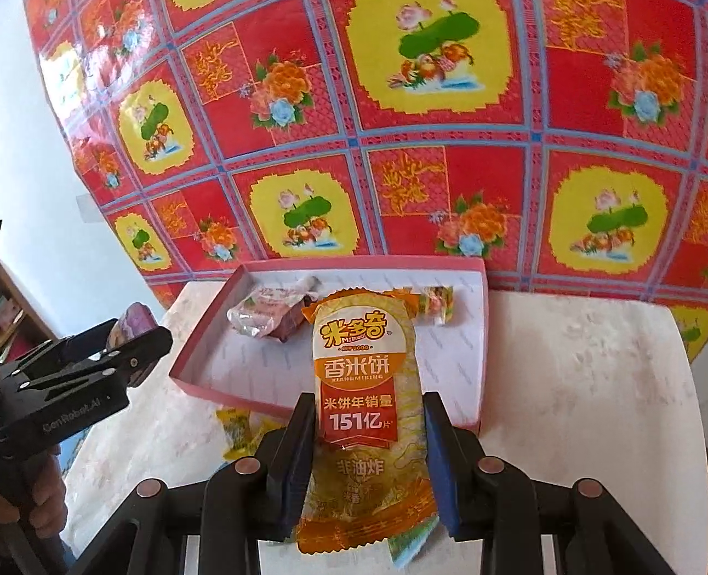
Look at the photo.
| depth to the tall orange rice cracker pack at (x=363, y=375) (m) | 0.11 |
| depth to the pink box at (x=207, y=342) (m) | 0.34 |
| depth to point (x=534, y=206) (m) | 0.25 |
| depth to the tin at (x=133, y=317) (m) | 0.20 |
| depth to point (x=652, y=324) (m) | 0.22 |
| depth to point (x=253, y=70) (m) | 0.23 |
